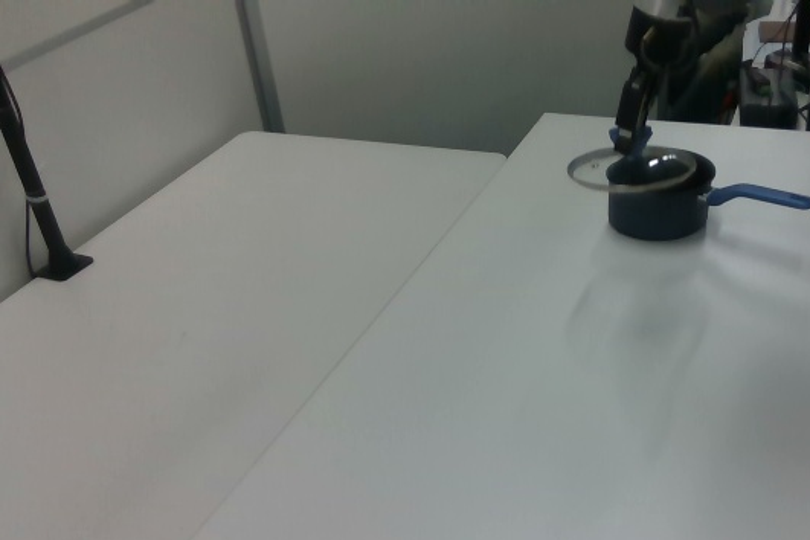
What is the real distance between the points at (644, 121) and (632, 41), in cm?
14.0
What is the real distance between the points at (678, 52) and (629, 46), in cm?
5.9
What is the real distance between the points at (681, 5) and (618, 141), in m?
0.185
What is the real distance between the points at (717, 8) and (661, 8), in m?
0.129
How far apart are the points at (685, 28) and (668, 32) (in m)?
0.026
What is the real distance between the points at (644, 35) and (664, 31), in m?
0.024
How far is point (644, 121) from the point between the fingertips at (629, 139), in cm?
3.5
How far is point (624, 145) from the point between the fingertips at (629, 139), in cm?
4.6
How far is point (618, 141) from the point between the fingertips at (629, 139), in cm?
4.7
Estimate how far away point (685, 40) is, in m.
1.119
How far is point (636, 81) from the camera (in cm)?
112.8
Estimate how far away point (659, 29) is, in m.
1.096
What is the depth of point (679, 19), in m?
1.080
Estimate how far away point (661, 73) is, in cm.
117.1
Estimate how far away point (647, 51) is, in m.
1.114
